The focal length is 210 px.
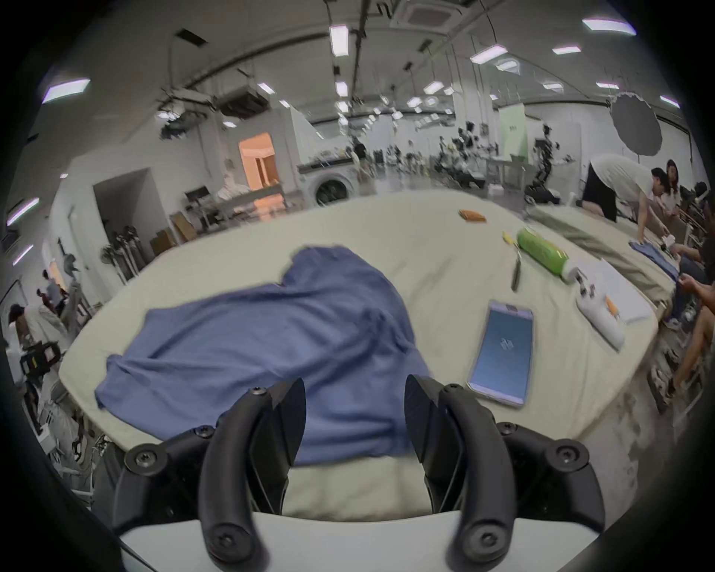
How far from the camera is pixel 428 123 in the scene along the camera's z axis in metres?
6.258

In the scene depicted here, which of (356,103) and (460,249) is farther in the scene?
(356,103)

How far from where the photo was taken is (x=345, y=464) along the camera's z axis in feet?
0.496

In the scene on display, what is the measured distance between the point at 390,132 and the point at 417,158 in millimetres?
1447

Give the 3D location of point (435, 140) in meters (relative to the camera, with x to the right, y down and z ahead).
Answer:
(3.005, -5.675, 6.628)

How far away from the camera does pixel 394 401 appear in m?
0.194

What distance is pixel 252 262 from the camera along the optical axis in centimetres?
57.4

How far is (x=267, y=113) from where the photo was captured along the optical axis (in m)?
4.883

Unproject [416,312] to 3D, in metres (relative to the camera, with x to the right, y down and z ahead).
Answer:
(0.087, 0.039, 0.303)

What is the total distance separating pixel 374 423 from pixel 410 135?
889.4 centimetres

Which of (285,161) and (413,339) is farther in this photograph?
(285,161)

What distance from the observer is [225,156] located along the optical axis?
5.162 metres

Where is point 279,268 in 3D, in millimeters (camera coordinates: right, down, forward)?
(-198, -45, 507)

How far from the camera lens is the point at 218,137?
4636mm

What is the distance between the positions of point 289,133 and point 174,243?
474.3 centimetres

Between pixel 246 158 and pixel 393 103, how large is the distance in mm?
5660

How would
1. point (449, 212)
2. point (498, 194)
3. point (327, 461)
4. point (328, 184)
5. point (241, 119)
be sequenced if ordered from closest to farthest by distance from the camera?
point (327, 461)
point (449, 212)
point (328, 184)
point (498, 194)
point (241, 119)

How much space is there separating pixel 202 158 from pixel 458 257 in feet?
25.691

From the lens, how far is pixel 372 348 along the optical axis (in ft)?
0.806

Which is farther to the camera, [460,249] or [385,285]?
[460,249]

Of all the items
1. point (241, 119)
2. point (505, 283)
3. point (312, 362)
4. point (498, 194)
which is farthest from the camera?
point (241, 119)

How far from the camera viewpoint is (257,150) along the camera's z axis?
18.349 feet

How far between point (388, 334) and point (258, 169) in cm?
774.4
